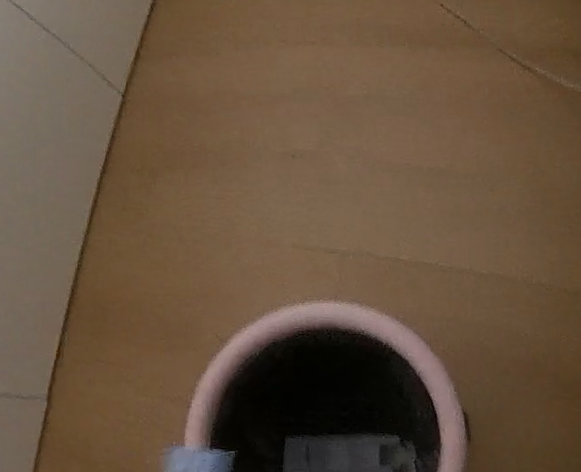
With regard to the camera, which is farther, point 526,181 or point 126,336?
point 126,336

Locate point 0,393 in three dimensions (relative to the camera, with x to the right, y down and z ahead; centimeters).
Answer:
(-32.3, 17.0, 53.0)

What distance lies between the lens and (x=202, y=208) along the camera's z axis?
62.9cm

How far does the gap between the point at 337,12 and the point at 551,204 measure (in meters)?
0.348

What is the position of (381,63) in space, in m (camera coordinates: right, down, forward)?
(0.115, -0.208, 0.628)

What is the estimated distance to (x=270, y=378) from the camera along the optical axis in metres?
0.388

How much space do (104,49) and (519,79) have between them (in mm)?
513

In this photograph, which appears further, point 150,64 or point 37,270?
point 150,64

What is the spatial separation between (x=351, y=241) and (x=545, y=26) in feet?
1.241

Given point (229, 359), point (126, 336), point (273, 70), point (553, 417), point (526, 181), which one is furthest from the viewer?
point (273, 70)

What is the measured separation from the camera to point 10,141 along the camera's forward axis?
21.00 inches

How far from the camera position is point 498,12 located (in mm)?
611

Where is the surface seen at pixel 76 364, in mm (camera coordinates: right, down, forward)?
(-258, 152, 609)

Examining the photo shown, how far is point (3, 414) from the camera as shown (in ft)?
1.758

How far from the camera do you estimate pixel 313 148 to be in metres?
0.615

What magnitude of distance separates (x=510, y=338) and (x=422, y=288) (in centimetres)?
10.1

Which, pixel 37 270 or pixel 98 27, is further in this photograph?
pixel 98 27

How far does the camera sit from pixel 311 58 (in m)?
0.655

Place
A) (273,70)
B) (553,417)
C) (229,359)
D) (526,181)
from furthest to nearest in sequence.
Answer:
(273,70), (526,181), (553,417), (229,359)

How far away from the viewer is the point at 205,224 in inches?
24.44

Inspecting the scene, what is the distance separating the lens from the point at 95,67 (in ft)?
2.173

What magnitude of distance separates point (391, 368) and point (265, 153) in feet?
1.115

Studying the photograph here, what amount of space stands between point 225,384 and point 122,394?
0.985 ft
